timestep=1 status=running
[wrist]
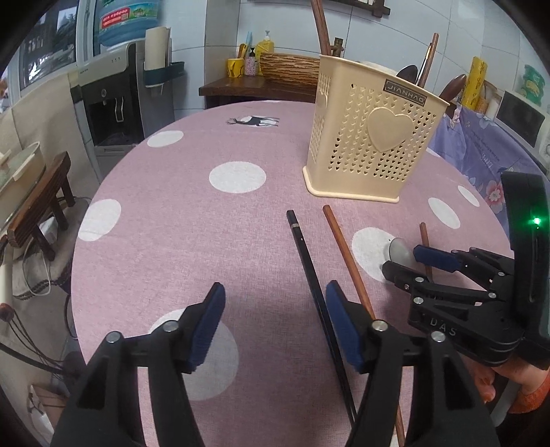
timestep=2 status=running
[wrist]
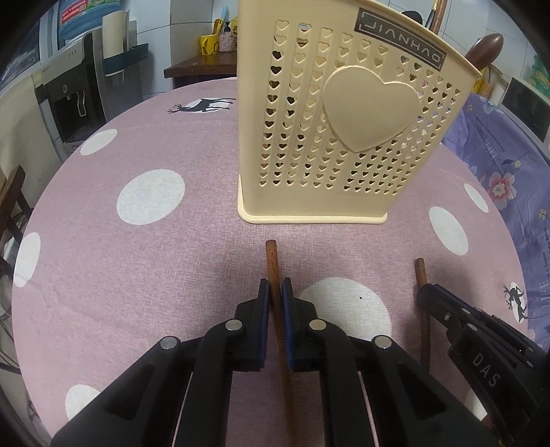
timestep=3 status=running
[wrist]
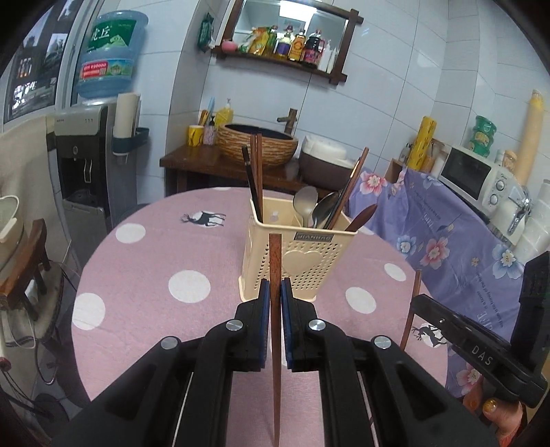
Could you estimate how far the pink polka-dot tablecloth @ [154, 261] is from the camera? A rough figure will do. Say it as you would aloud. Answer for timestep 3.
thirty-four centimetres
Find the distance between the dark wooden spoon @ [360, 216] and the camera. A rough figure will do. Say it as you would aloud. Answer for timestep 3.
twenty-seven centimetres
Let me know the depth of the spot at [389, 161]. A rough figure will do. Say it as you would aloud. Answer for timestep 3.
one hundred twenty-six centimetres
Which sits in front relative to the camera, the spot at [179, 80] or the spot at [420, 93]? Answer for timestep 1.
the spot at [420, 93]
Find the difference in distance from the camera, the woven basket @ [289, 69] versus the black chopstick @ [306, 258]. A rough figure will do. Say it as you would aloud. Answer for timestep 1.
forty-four centimetres
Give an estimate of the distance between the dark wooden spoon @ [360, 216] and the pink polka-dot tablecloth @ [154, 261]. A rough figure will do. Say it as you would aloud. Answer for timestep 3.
thirty-five centimetres
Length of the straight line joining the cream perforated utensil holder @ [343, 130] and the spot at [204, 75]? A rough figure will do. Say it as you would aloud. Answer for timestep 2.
seventy-three centimetres
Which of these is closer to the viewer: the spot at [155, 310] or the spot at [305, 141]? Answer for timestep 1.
the spot at [155, 310]
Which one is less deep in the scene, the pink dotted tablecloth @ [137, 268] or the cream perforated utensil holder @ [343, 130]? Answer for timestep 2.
the cream perforated utensil holder
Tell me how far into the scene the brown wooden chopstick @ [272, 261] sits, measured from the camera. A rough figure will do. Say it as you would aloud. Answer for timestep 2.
fourteen centimetres
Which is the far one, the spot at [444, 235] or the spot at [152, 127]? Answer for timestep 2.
the spot at [152, 127]
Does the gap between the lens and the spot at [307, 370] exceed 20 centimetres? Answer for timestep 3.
nope
